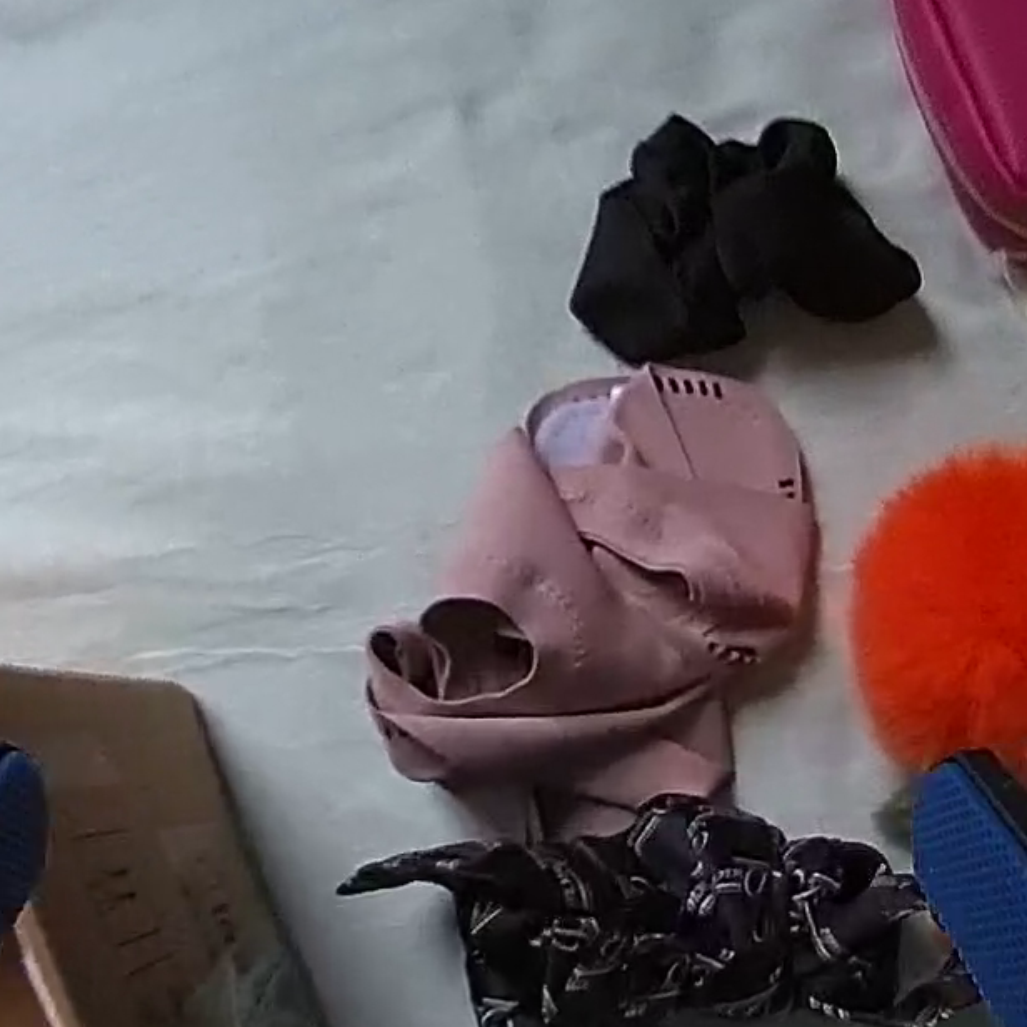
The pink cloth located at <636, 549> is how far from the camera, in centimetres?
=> Depth: 20.5 centimetres.
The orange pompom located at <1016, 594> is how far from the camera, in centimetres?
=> Depth: 16.6 centimetres.
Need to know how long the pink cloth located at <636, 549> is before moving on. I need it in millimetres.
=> Approximately 109 millimetres.
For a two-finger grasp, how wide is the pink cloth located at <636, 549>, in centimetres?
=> Just about 6.6 centimetres.
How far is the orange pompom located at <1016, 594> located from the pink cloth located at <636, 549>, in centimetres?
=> roughly 7.6 centimetres
